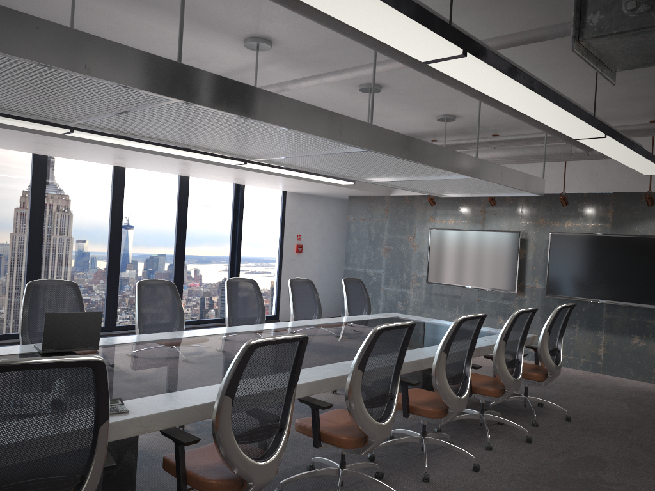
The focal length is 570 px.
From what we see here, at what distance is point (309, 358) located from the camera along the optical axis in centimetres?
413

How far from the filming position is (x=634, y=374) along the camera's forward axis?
25.1 feet

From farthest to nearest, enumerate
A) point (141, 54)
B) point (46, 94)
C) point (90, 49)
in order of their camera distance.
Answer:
point (46, 94) > point (141, 54) > point (90, 49)

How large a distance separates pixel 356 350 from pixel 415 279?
5.59 m

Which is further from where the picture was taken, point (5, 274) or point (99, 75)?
point (5, 274)

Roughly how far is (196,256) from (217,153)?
17.1 ft

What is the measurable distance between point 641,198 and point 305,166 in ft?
16.4

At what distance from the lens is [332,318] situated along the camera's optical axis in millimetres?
6385

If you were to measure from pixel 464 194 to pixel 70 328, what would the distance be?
16.3 feet

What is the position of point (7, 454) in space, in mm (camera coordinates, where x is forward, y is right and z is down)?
(2015, -1137, 744)

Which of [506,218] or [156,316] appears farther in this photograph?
[506,218]

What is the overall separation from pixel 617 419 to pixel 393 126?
4.76 meters

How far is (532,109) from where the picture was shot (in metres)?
3.30

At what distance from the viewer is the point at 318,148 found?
14.2 feet

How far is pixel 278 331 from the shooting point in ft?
17.4

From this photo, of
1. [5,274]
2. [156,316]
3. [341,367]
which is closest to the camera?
[341,367]

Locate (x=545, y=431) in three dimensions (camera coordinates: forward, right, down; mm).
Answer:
(5167, 1984, 1698)

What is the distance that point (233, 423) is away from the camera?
268cm

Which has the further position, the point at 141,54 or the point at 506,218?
the point at 506,218

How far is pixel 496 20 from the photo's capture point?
4.28 metres

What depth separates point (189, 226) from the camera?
31.4 ft

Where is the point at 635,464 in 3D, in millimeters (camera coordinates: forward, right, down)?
(4476, 2430, 1729)

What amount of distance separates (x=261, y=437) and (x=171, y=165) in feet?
19.3
